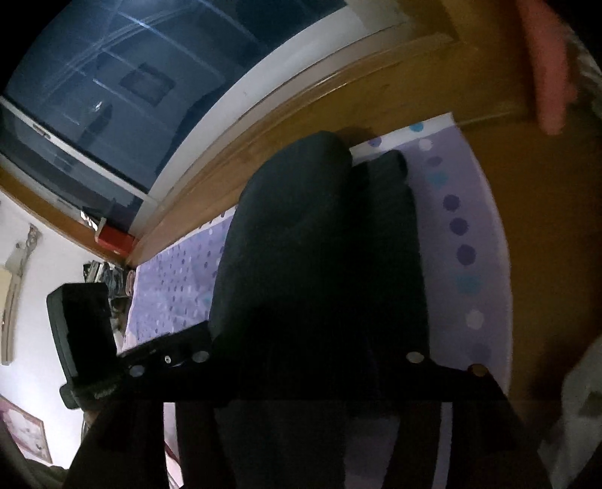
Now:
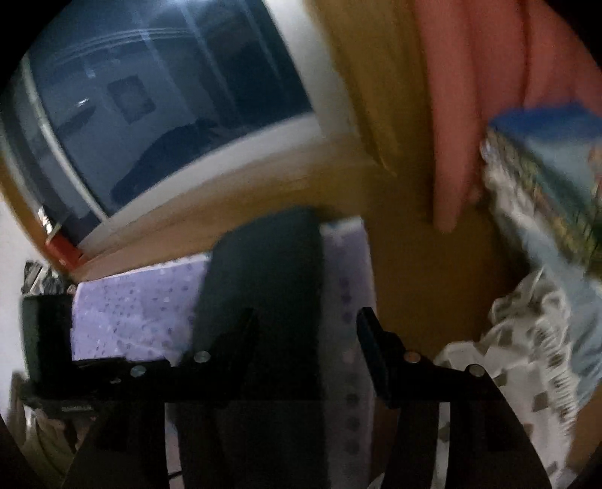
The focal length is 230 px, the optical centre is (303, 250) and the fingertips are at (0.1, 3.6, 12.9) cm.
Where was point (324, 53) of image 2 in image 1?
out of view
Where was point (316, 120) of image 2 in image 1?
[351, 10]
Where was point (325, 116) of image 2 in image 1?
[361, 4]
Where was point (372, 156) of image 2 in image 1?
[440, 31]
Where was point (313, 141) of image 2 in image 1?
[355, 37]
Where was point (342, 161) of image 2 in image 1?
[397, 48]
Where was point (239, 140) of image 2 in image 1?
[262, 61]
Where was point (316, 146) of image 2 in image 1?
[360, 41]
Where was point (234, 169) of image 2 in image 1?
[264, 92]
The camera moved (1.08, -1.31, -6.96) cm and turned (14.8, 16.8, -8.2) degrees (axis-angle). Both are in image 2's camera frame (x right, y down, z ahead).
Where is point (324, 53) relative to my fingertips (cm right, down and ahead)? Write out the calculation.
Match in image 1: out of view, so can't triangulate
Estimated depth ≈ 17.5 cm
Right of the camera ≈ 2.2 cm
Down from the camera ≈ -20.8 cm
Offset = (right, down, depth) − fingertips = (2.2, -20.8, 17.5) − (0.1, 3.6, 12.9) = (2.1, -24.4, 4.6) cm
If I closed now, would that point be between the fingertips? no
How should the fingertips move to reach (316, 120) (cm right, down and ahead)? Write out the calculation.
Match in image 1: (351, 10)
Lens distortion: too large to triangulate
Estimated depth ≈ 24.0 cm
Right of the camera ≈ 1.6 cm
Down from the camera ≈ -15.3 cm
Offset = (right, down, depth) − fingertips = (1.6, -15.3, 24.0) − (0.1, 3.6, 12.9) = (1.5, -18.9, 11.1) cm
If I closed now, would that point be between the fingertips? no
